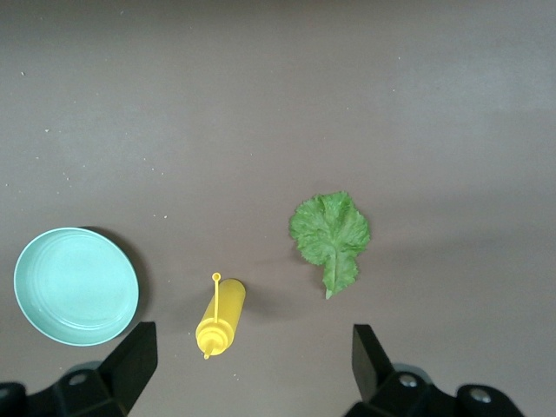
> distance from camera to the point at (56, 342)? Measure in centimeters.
57.5 centimeters.
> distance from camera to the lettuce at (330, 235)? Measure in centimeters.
51.8 centimeters.
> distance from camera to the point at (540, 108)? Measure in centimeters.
49.8 centimeters.
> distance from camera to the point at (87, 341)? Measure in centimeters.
54.8 centimeters.
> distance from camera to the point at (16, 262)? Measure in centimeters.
55.3 centimeters.
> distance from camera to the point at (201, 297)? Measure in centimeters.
55.5 centimeters.
